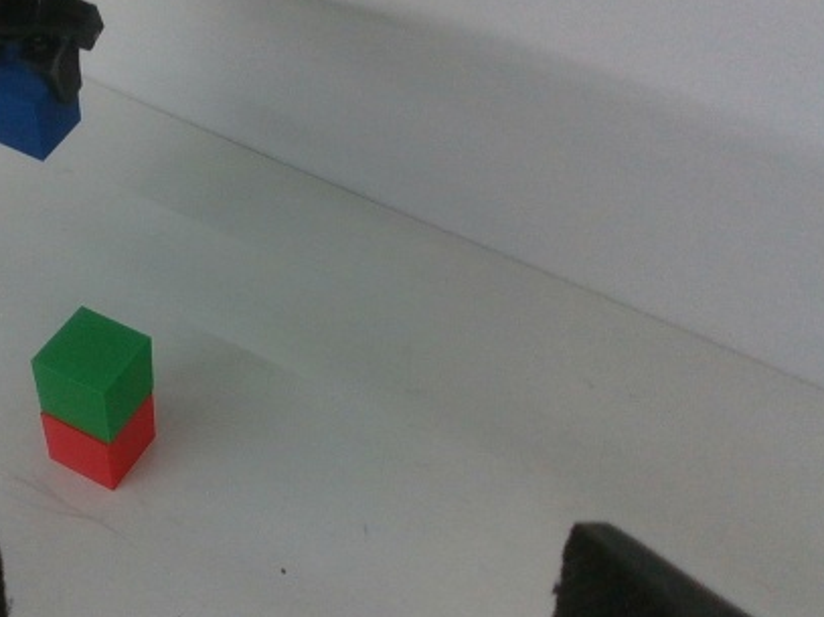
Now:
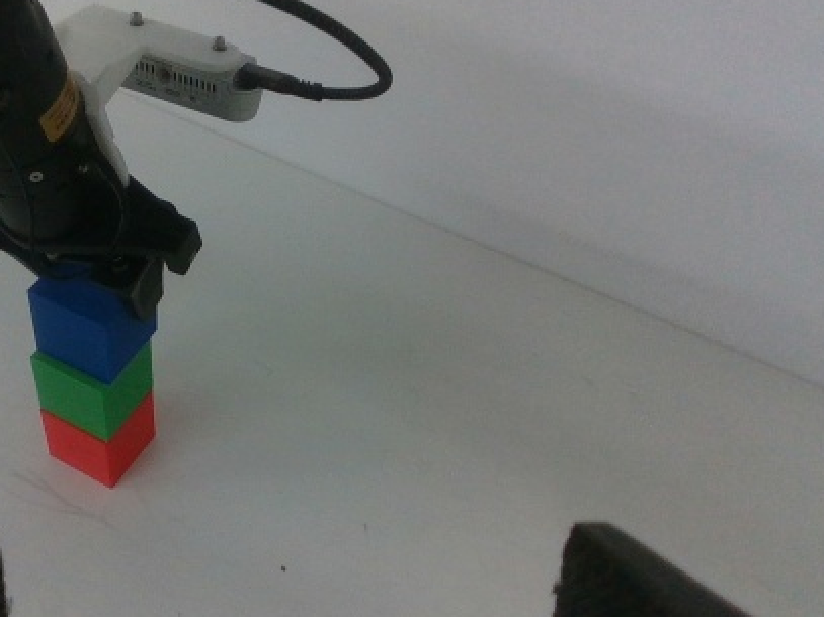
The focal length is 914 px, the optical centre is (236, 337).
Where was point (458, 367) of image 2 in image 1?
[458, 368]
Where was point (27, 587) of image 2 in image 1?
[27, 589]
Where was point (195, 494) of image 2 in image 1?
[195, 496]
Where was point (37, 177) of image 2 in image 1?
moved
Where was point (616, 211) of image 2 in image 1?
[616, 212]
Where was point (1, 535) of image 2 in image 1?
[0, 536]
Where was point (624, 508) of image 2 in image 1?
[624, 510]
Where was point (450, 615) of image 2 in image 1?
out of view
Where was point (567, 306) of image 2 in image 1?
[567, 307]
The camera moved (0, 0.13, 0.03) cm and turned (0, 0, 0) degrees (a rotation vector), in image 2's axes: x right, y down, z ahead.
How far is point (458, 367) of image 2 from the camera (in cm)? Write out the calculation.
Match in image 1: (458, 368)
Lens distortion: small
Corrected for the turn = (458, 368) rotated by (0, 0, 0) degrees = (458, 368)
Shift in y = 368 - 367 = 1 px, too small to triangulate
Depth: about 66.4 cm
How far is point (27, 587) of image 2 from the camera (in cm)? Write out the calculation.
Match in image 1: (27, 589)
Lens distortion: small
Corrected for the turn = (27, 589) rotated by (0, 0, 0) degrees = (27, 589)
Shift in y = 589 - 587 = 2 px, too small to triangulate
Depth: about 54.2 cm
